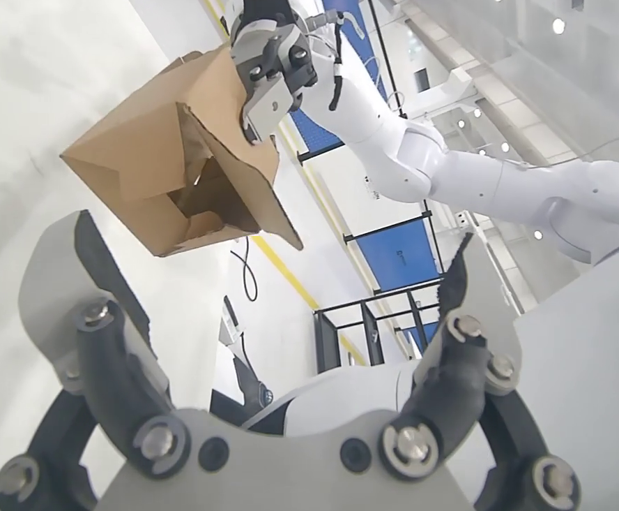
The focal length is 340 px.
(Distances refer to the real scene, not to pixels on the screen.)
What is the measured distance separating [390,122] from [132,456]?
0.48m

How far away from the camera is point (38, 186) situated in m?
0.26

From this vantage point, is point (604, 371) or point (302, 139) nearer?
point (604, 371)

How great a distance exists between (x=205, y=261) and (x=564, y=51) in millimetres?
5576

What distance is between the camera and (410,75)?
5511 millimetres

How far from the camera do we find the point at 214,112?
148 millimetres

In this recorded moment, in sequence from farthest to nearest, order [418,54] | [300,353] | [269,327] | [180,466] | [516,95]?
[418,54], [516,95], [300,353], [269,327], [180,466]

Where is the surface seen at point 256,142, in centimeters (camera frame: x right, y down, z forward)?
(-3.0, -6.4, 18.3)

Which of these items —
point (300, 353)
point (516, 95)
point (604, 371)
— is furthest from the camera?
point (516, 95)

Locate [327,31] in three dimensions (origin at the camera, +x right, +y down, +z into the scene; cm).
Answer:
(1.8, -21.0, 29.2)

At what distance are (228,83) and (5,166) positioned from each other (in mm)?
207

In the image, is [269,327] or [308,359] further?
[308,359]

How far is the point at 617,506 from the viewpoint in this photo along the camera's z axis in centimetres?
29.3

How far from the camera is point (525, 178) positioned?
19.30 inches

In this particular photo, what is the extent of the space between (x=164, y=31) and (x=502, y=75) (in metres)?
5.39

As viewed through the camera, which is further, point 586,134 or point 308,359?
point 586,134

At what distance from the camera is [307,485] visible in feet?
0.18

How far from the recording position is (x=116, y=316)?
8.0cm

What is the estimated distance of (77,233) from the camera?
0.09m

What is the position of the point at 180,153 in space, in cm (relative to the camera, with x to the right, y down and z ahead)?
(-5.7, -4.5, 14.0)

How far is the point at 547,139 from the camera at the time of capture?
452.3 centimetres

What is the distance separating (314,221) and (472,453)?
10.472 feet

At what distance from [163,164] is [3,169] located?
19.6 cm
